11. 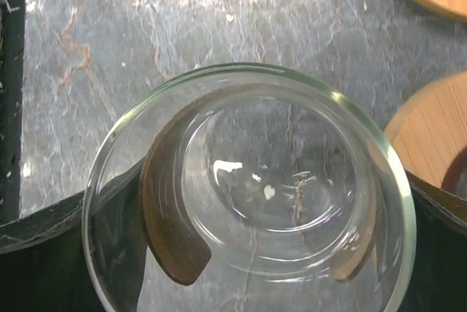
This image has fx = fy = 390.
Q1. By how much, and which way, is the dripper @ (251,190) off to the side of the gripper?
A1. left 0.6 centimeters

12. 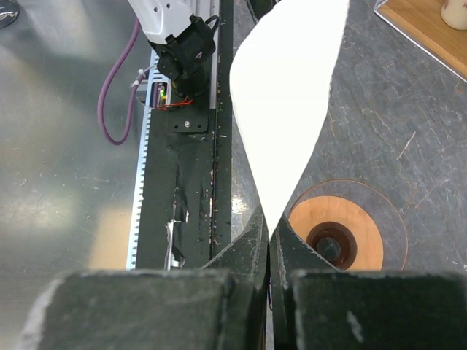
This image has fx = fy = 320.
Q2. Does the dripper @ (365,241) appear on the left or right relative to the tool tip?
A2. right

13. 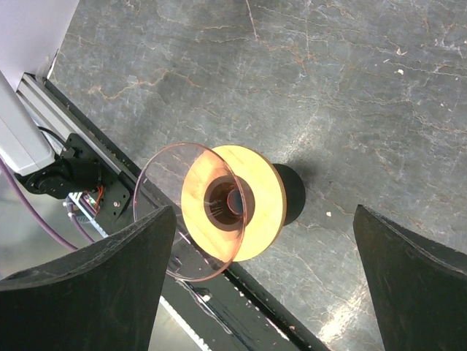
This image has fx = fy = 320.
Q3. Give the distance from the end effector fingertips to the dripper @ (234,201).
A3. 20.1 centimeters

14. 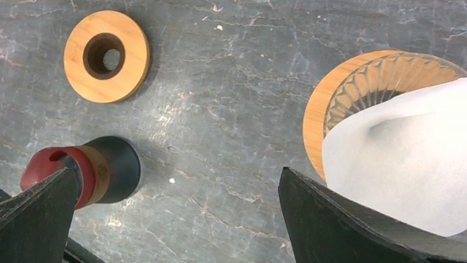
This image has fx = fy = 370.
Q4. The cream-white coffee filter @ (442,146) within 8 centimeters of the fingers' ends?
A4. nope

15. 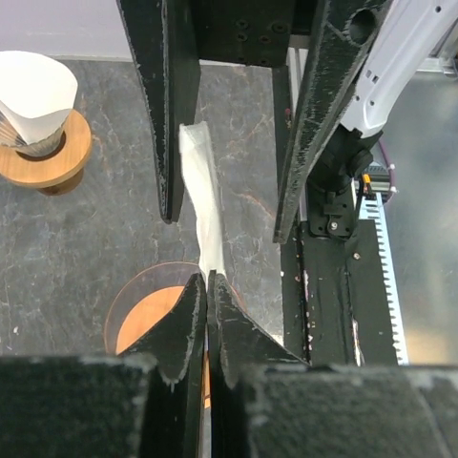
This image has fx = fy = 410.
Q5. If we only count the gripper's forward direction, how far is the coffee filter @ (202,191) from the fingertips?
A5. 1.8 centimeters

